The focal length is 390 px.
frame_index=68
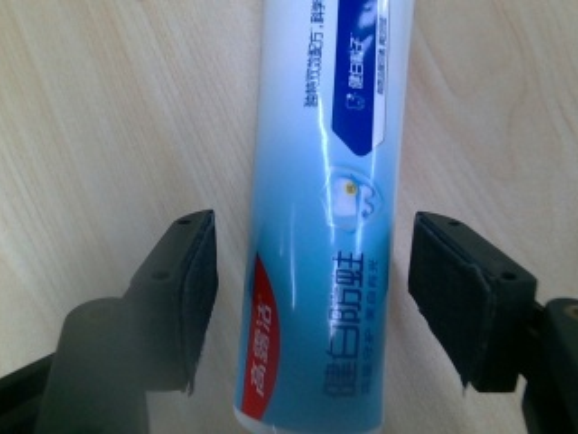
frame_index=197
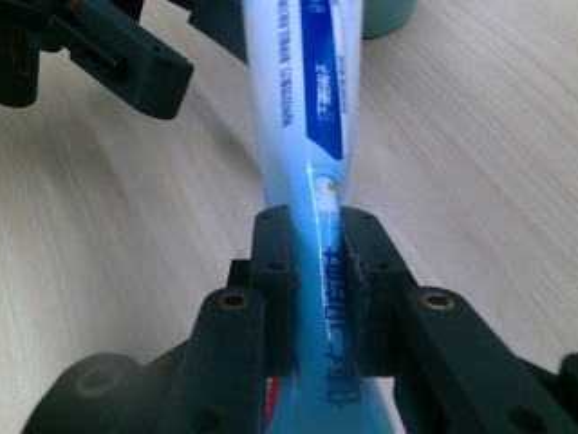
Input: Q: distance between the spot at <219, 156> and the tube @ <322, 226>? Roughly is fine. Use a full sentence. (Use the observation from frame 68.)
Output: The direct distance between the spot at <219, 156> and the tube @ <322, 226> works out to 6 cm.
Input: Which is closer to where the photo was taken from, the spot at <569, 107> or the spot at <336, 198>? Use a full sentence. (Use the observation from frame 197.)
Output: Of the spot at <336, 198> and the spot at <569, 107>, the one nearer the lens is the spot at <336, 198>.
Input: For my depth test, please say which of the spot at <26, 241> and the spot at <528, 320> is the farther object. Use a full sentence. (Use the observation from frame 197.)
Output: Comparing how far the spot at <26, 241> and the spot at <528, 320> are from the camera, the farther is the spot at <26, 241>.
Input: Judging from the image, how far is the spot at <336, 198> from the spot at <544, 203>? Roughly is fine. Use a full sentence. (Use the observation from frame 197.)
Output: The actual distance between the spot at <336, 198> and the spot at <544, 203> is close to 17 cm.
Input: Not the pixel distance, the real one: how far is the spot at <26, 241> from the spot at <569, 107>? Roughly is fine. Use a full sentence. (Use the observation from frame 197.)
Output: The spot at <26, 241> and the spot at <569, 107> sit about 33 cm from each other.
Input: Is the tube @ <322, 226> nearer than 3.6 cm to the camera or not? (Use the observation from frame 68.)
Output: no
